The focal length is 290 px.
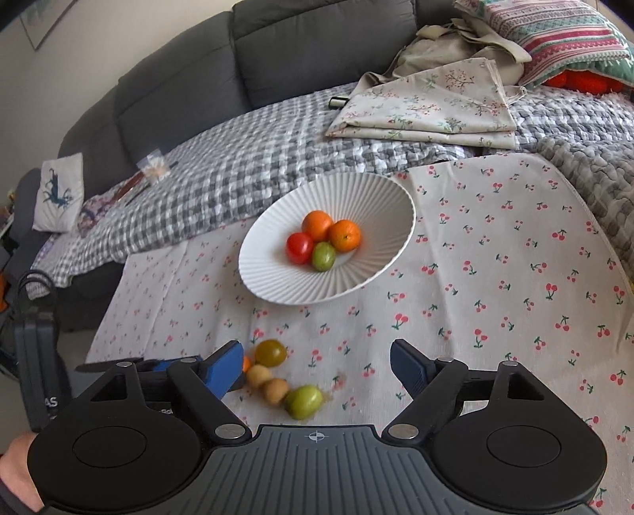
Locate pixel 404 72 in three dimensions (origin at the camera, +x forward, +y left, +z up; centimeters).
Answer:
(52.3, -19.2, 44.7)

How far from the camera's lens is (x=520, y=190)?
0.954 feet

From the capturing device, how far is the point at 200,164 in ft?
1.953

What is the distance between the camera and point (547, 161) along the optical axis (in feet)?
0.945

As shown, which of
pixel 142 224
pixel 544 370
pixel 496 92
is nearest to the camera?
pixel 544 370

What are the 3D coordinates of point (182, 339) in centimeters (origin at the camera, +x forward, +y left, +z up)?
(36.5, 18.4, -8.8)

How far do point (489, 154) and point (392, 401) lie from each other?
0.357 meters

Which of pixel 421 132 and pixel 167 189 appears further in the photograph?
pixel 167 189

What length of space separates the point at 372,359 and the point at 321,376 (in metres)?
0.051

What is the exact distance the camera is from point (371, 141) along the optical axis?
1.387 feet

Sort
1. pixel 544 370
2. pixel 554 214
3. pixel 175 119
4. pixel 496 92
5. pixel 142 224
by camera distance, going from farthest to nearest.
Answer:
pixel 175 119
pixel 142 224
pixel 496 92
pixel 554 214
pixel 544 370

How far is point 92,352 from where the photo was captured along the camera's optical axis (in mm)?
425

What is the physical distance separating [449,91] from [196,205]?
51.7 cm

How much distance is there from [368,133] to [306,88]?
484 millimetres

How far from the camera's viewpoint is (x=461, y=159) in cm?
36.3

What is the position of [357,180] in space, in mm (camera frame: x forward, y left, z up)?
(383, -54, 127)

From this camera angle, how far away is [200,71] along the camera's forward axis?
77.9 centimetres

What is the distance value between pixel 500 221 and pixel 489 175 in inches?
3.23

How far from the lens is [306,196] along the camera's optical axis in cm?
41.0

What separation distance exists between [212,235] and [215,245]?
0.027m

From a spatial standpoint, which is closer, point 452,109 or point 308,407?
point 308,407

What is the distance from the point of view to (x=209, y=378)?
9.2cm

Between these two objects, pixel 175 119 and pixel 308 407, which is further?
pixel 175 119
